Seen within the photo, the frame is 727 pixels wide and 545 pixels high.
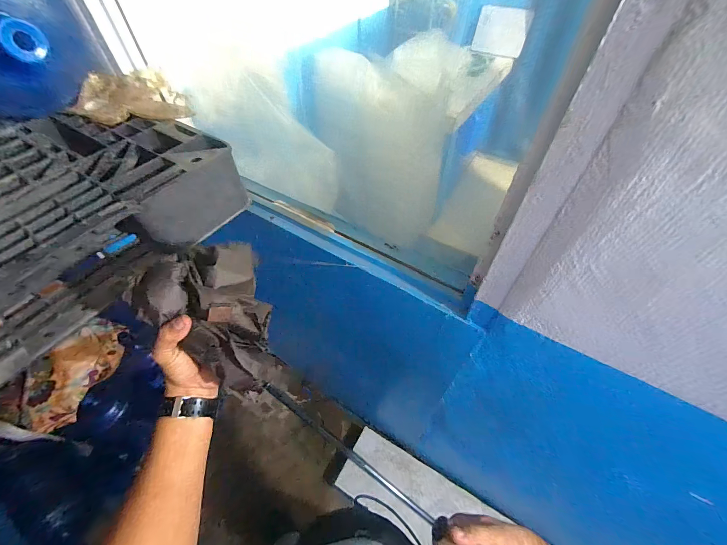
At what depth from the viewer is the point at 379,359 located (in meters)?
1.432

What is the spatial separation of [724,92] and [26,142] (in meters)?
0.946

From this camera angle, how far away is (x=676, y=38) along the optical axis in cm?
20.7

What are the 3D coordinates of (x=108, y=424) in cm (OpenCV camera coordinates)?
(-108.0, 64.0, 129.5)

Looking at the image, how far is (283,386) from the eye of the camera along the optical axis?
1620mm

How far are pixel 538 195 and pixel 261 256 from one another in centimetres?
139.8

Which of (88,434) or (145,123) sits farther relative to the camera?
(88,434)

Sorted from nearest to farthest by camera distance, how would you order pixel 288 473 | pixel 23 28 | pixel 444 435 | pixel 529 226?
pixel 529 226 < pixel 23 28 < pixel 444 435 < pixel 288 473

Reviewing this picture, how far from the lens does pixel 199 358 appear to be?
0.391 metres

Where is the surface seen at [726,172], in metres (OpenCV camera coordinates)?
(0.274, -0.076, 0.232)

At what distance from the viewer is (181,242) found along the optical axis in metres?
0.526

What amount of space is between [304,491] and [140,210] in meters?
1.394

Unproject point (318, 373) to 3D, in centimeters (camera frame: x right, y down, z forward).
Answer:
(-23.1, 52.2, 158.0)

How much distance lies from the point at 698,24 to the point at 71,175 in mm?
760

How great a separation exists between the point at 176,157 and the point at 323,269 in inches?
38.65

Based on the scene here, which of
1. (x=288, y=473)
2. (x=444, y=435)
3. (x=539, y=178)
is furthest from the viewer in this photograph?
(x=288, y=473)

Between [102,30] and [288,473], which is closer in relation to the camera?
[102,30]

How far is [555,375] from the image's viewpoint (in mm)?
515

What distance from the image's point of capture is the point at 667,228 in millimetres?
276

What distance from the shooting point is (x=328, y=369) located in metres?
1.556

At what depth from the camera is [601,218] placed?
11.90 inches

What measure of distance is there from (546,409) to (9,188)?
101.5 cm

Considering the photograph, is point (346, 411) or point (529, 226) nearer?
point (529, 226)
